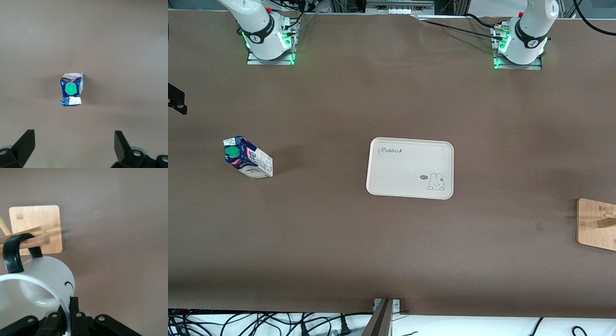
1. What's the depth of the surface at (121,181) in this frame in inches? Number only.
18
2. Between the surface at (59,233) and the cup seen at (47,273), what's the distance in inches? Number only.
13
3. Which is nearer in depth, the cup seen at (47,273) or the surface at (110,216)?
cup seen at (47,273)
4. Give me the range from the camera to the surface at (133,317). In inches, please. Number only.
23
